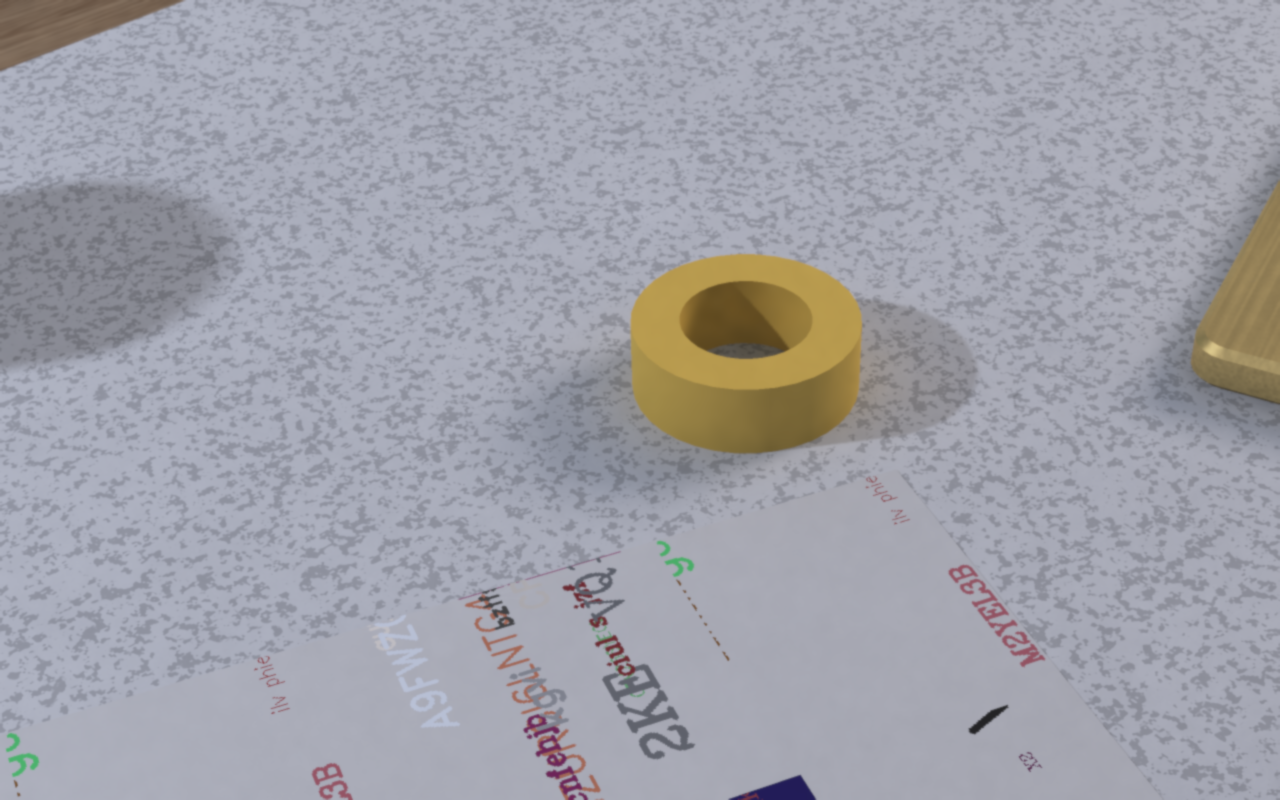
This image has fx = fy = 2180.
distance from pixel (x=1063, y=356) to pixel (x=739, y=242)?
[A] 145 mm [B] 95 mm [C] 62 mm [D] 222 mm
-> [B] 95 mm
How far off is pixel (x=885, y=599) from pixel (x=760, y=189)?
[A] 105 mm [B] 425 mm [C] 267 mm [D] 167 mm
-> [D] 167 mm
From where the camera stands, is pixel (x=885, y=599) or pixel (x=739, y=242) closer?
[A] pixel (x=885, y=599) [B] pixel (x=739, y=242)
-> [A] pixel (x=885, y=599)
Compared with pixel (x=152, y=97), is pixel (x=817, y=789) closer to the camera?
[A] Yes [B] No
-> [A] Yes
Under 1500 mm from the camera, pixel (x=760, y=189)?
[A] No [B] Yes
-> [B] Yes
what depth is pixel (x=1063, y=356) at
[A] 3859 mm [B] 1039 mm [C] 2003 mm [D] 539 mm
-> [D] 539 mm
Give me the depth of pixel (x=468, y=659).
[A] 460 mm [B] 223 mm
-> [A] 460 mm
